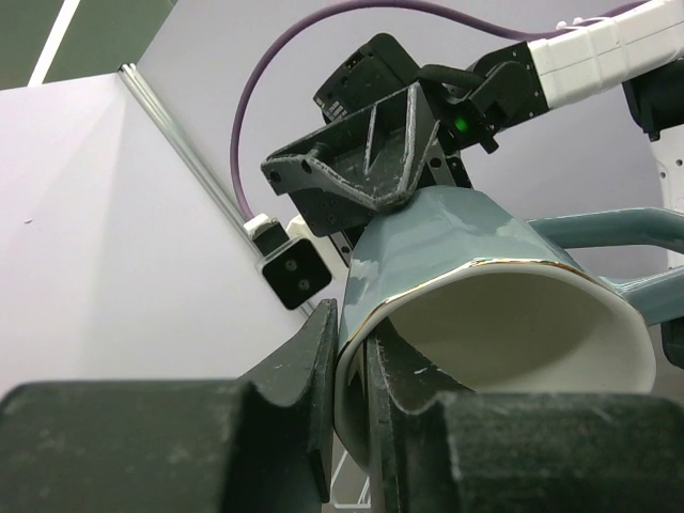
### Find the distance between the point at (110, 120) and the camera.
83.6 cm

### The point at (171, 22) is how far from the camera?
81.7 cm

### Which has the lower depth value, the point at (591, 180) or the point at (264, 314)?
the point at (591, 180)

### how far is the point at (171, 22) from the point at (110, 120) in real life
22.9 cm

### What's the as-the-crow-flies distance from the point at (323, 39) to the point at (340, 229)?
62.3 cm

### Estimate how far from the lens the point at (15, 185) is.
67.2 cm

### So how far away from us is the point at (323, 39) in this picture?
75.6 cm

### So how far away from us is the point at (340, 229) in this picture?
26.4 cm

